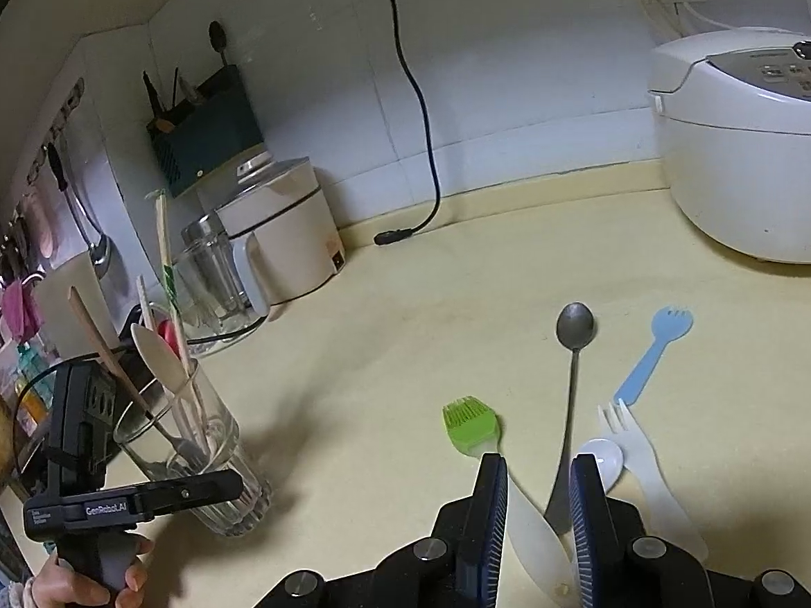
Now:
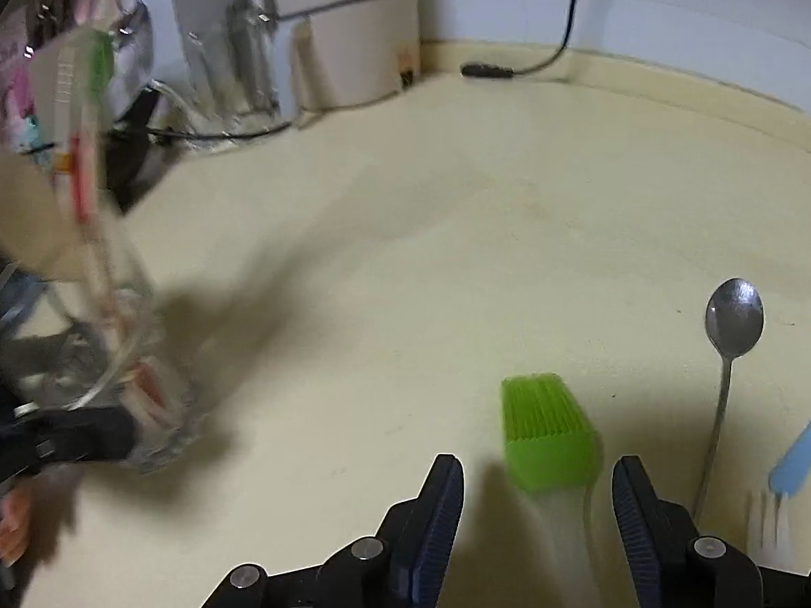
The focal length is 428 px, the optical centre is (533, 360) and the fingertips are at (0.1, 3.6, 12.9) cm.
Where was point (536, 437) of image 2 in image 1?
[462, 423]
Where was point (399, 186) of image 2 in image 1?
[357, 335]
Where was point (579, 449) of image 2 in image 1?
[489, 422]
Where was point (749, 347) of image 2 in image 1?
[591, 338]
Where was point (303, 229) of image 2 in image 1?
[305, 377]
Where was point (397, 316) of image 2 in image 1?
[379, 403]
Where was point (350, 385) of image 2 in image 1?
[361, 445]
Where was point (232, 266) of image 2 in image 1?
[263, 413]
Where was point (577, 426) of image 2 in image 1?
[485, 413]
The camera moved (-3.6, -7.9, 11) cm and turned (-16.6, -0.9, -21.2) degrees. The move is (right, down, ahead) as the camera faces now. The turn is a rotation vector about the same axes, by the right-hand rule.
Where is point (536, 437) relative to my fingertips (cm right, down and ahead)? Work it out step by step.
Same point in image 1: (462, 423)
Lens distortion: small
Corrected for the turn = (462, 423) rotated by (16.6, 0.9, 21.2) degrees = (473, 272)
Parallax in y = 272 - 437 = -165 px
Pixels from centre = 272 - 360 = -88 px
Depth = (focal length * move down - pixels from centre * move ahead) / parallax = (428 * (-7.9) - (-88) * 11) / (-165) = (-3381.2 - (-968)) / (-165) = -2413.2 / (-165) = 14.6 cm
Right of the camera = (x - centre x) * depth / focal length = (536 - 533) * 14.6 / 428 = 0.1 cm
Down from the camera = (y - centre y) * depth / focal length = (437 - 360) * 14.6 / 428 = 2.6 cm
From the fingertips = (right, down, depth) - fingertips = (0.1, 2.6, 14.6) - (0.1, 3.6, 12.9) = (0.0, -1.0, 1.7) cm
Between the fingers? no
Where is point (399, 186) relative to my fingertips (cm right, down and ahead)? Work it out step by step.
Same point in image 1: (357, 335)
Lens distortion: too large to triangulate
Depth ~ 27.3 cm
Right of the camera ~ -9.4 cm
Down from the camera ~ -12.2 cm
From the fingertips = (right, down, depth) - fingertips = (-9.4, -12.2, 27.3) - (0.1, 3.6, 12.9) = (-9.5, -15.8, 14.4) cm
Between the fingers? no
